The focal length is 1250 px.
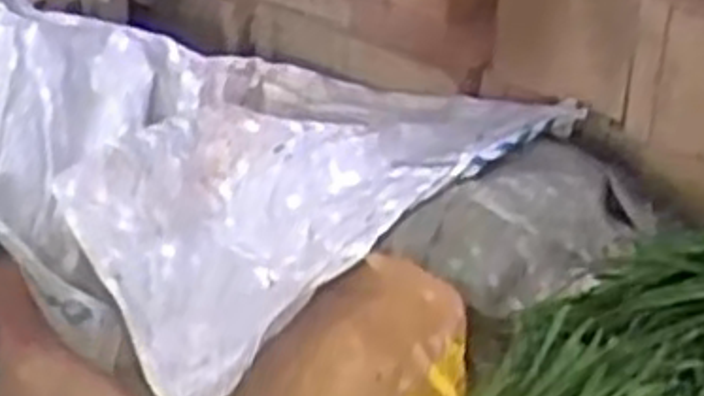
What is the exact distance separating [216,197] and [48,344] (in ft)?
0.87

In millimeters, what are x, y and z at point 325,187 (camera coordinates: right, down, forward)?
(-32, -12, 1495)

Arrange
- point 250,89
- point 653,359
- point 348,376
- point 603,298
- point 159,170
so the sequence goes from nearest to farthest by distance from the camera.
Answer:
point 653,359 < point 603,298 < point 348,376 < point 159,170 < point 250,89

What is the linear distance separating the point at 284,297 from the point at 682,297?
445 mm

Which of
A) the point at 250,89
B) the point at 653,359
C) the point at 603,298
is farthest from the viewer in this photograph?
the point at 250,89

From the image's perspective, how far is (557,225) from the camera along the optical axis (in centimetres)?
141.0

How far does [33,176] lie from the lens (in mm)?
1550

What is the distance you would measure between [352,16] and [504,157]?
47.2 cm

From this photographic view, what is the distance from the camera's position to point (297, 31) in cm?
184.0

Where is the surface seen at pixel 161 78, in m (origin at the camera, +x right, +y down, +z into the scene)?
(-0.261, -0.164, 1.706)

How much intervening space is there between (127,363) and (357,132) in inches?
16.28

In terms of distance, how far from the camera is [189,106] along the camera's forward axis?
1675 mm

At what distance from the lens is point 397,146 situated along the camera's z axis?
1.56 m

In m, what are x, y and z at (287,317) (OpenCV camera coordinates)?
(-0.071, 0.132, 1.381)

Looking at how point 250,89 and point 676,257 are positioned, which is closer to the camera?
point 676,257

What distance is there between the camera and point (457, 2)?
1652mm

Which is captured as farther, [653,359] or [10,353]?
[10,353]

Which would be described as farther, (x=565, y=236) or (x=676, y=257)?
(x=565, y=236)

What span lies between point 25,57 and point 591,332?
86.2cm

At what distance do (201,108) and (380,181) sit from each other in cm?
30.4

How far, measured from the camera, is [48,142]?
157.0 cm

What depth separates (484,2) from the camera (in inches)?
66.02

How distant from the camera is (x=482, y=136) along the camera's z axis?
1503mm
